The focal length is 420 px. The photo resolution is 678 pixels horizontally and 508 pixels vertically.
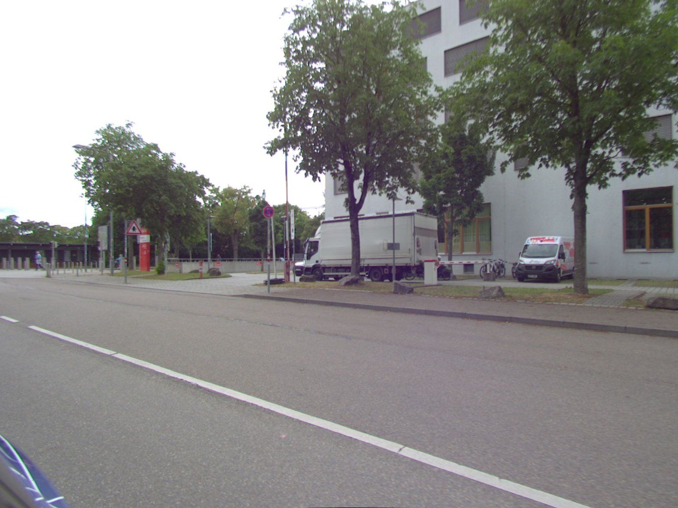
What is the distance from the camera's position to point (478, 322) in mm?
8729

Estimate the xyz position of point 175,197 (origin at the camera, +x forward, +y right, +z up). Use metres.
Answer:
(26.15, -9.90, 3.32)

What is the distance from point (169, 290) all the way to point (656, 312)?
17187 millimetres

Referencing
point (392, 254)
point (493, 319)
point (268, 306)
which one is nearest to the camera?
point (493, 319)

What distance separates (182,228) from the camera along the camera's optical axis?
47375mm

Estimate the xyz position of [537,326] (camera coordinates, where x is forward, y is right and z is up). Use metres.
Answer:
(7.99, 3.83, -1.36)

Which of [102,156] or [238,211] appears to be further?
[238,211]

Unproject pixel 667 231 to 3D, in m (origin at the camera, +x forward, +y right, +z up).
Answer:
(22.04, 17.69, 1.18)

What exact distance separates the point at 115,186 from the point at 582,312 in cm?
2566

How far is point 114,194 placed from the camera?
26518mm

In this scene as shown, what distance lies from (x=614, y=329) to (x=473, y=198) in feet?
65.2

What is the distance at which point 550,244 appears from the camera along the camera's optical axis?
2225 centimetres

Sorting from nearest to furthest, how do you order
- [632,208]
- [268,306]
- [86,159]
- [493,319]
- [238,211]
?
[493,319] < [268,306] < [632,208] < [86,159] < [238,211]

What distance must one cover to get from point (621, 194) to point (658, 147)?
14170 millimetres

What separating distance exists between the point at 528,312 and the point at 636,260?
61.0 feet

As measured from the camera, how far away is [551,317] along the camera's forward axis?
834cm

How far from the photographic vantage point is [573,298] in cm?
1072

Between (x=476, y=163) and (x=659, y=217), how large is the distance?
12.9 metres

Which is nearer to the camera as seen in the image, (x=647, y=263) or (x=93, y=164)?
(x=647, y=263)

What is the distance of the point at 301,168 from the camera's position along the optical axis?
741 inches

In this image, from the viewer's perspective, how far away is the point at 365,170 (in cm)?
1687

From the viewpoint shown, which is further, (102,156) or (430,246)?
(102,156)

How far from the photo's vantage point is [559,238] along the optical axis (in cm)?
2207
